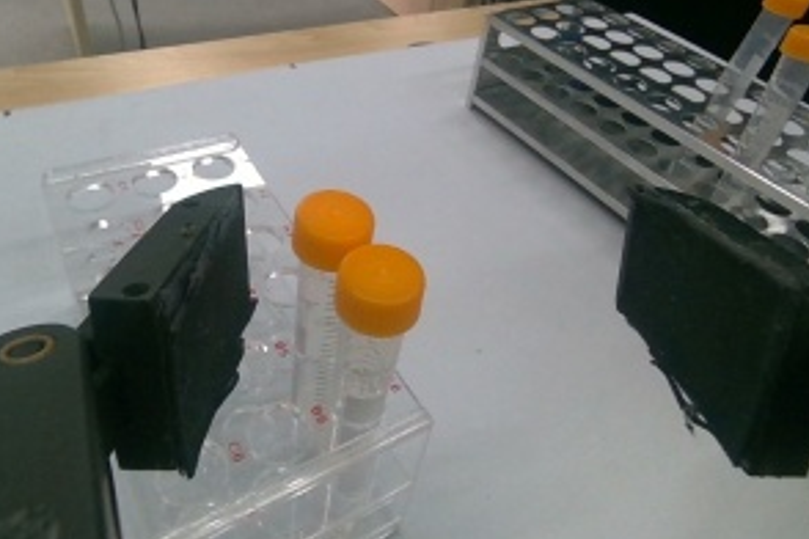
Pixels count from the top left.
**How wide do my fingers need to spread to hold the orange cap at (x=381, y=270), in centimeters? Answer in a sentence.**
A gripper closing on the orange cap at (x=381, y=270) needs an opening of about 1.9 cm.

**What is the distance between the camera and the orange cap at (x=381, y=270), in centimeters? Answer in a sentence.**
From the lens, the orange cap at (x=381, y=270) is about 13.9 cm away.

